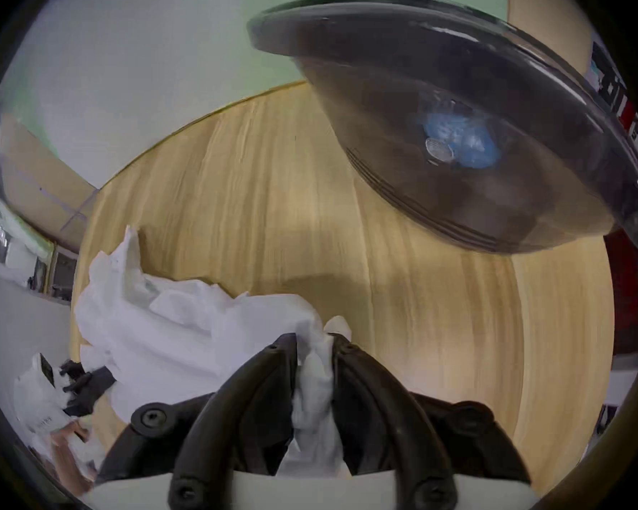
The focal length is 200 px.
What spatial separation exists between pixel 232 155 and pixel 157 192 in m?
0.145

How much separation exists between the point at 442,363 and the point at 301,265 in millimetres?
136

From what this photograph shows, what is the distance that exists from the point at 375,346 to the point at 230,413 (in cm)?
11.5

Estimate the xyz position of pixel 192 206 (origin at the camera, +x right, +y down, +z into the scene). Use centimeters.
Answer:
(-15.1, -5.8, 21.0)

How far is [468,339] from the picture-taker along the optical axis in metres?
0.120

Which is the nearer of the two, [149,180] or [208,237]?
[208,237]

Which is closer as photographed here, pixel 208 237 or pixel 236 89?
pixel 208 237

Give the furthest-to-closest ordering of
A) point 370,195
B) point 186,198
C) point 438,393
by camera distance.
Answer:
point 186,198
point 370,195
point 438,393

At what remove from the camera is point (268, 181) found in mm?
195

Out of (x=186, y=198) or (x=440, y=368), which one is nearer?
(x=440, y=368)

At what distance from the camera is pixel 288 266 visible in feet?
0.540

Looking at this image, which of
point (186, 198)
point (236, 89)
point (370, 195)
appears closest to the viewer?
point (370, 195)

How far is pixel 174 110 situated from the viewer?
255mm

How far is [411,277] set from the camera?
14.4 cm

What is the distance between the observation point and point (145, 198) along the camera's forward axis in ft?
0.809

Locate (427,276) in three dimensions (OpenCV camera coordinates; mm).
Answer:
(83, 16, 142)

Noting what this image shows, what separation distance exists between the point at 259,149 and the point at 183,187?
11.7cm

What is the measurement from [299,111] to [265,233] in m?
0.175

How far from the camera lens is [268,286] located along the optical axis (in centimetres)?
16.3

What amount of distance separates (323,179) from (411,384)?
0.188 m

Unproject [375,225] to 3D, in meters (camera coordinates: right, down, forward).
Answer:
(0.046, -0.024, 0.161)

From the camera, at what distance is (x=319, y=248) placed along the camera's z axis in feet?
0.539

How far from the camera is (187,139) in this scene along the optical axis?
26.8 centimetres
